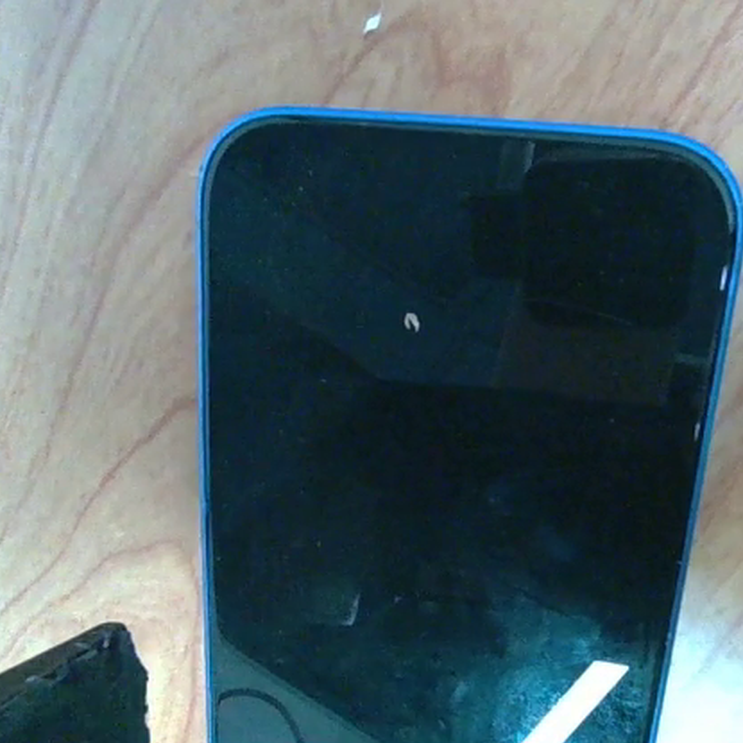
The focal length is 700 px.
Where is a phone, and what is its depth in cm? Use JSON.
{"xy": [464, 317], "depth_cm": 9.5}
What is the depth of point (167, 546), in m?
0.119
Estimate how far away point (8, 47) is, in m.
0.101
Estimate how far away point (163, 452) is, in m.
0.115
